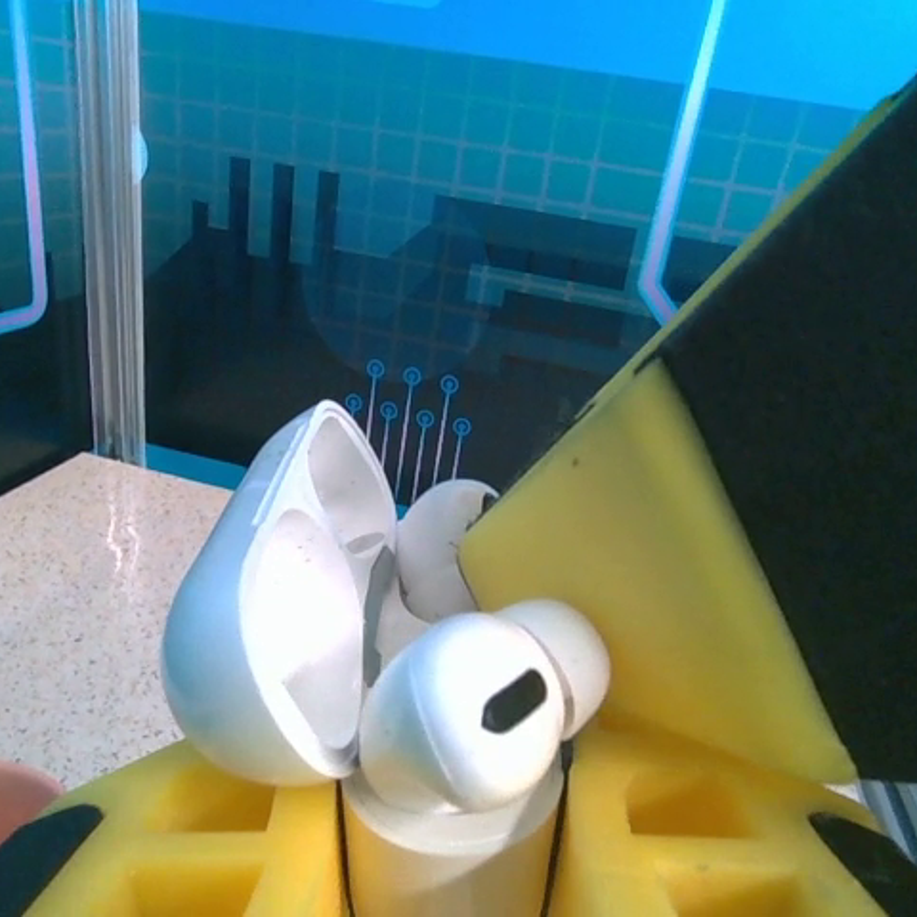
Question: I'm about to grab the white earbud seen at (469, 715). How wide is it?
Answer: The width across the white earbud seen at (469, 715) works out to 0.016 metres.

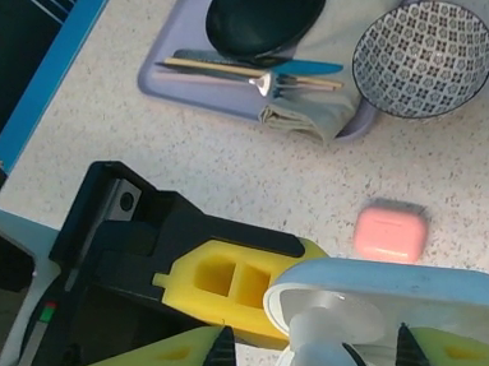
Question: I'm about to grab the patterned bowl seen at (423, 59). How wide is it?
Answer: The width across the patterned bowl seen at (423, 59) works out to 0.117 metres.

